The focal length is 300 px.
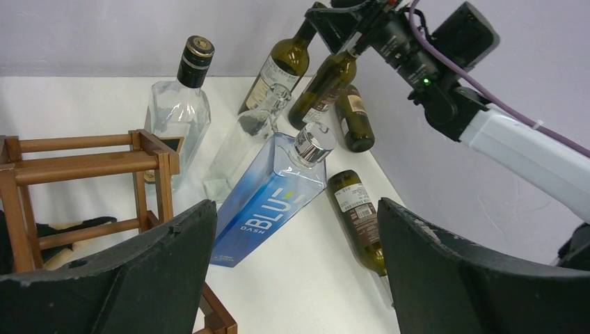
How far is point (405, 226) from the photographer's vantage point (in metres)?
0.11

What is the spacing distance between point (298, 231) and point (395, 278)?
47.6 centimetres

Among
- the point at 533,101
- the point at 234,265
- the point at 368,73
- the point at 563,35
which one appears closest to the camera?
the point at 234,265

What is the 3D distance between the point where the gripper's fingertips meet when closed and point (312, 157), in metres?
0.13

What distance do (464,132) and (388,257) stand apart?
1.091ft

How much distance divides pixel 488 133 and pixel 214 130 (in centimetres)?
47.9

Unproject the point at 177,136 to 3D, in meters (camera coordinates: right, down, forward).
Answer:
(-0.151, -0.039, 0.371)

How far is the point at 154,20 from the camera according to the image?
0.53 m

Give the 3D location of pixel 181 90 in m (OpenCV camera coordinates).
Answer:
(-0.135, -0.088, 0.340)

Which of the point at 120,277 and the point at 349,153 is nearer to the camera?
the point at 120,277

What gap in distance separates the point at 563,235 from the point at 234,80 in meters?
0.80

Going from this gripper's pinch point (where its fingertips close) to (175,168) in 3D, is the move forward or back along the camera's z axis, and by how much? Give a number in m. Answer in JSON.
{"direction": "forward", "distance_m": 0.128}

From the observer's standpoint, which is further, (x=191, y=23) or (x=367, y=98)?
(x=367, y=98)

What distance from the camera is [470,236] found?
765 mm

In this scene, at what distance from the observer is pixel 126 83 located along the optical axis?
570 mm

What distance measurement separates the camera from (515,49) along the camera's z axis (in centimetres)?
62.2

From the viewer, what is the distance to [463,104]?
38.7cm

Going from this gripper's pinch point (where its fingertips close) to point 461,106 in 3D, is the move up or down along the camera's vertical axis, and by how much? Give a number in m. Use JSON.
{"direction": "up", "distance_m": 0.099}

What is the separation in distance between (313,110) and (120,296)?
0.65 m

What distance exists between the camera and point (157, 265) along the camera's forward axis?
3.42 inches

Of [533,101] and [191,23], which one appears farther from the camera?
[533,101]

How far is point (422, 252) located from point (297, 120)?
25.46 inches

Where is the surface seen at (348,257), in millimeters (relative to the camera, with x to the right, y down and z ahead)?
(100, 182, 614)

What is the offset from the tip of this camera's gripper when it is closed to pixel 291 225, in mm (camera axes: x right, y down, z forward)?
(-13, 94, 437)

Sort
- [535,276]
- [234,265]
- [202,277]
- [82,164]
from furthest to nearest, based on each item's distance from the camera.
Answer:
[234,265] > [82,164] > [202,277] > [535,276]

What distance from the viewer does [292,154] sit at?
0.29 m

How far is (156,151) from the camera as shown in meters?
0.28
